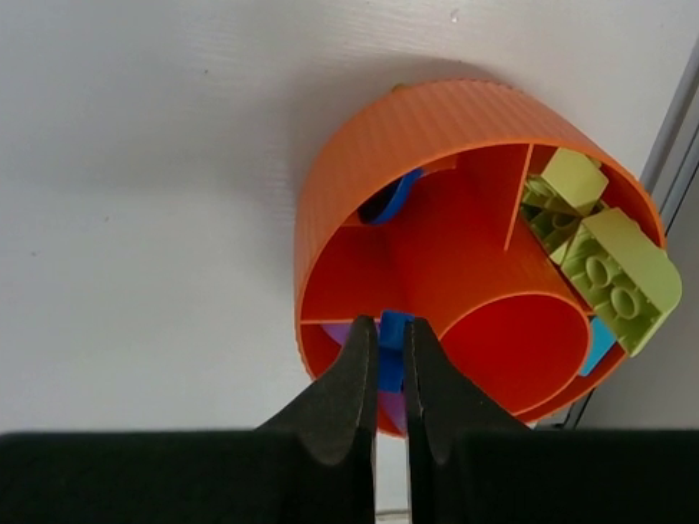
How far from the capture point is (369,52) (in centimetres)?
24.8

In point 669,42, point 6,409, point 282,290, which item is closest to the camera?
point 669,42

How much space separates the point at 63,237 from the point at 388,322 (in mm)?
213

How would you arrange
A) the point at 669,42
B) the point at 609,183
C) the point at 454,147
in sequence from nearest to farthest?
the point at 454,147 → the point at 609,183 → the point at 669,42

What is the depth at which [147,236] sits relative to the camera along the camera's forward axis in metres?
0.290

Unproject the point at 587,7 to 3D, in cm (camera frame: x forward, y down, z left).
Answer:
(24.5, -11.7, -10.9)

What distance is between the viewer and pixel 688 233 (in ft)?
1.172

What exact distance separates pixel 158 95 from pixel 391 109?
0.104 meters

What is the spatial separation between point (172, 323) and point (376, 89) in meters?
0.171

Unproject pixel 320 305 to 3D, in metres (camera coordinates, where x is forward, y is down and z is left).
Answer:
(0.216, 0.016, 0.010)

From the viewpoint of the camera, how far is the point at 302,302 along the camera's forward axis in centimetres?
20.3

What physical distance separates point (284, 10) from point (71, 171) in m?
0.122

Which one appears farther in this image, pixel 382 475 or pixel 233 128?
pixel 233 128

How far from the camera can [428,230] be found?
22.6 cm

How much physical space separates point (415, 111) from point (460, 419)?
15.4cm

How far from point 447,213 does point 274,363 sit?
0.168 metres

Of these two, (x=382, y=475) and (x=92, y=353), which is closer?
(x=382, y=475)

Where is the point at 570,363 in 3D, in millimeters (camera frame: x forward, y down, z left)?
(208, 39, -84)

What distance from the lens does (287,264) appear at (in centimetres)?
30.8

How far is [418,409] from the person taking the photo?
84 mm

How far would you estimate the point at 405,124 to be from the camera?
0.204 meters

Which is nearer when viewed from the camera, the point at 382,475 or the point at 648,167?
the point at 382,475

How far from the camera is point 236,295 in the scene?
0.316 m
